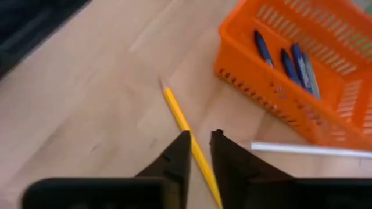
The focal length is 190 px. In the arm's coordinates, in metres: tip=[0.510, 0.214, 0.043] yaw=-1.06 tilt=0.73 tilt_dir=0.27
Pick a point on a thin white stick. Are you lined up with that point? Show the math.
Thin white stick: pixel (302, 150)
Where the gripper would land, going straight down: (186, 147)
Gap right in the picture ≈ 0.107 m
Gap up in the picture ≈ 0.000 m
Picture right, in the arm's axes = (cos(yaw), sin(yaw)) = (cos(-1.06), sin(-1.06)) = (0.489, -0.872)
Picture up, in the arm's axes = (-sin(yaw), cos(yaw)) = (0.872, 0.489)
Move = gap right * picture right + gap up * picture up = 0.107 * (0.489, -0.872) + 0.000 * (0.872, 0.489) = (0.052, -0.093) m
Target = tip + move = (0.510, 0.214) + (0.052, -0.093) = (0.562, 0.121) m
Length of the move = sqrt(0.052^2 + (-0.093)^2) = 0.107 m
Lined up (within 0.02 m)? 0.107 >= 0.02, so no
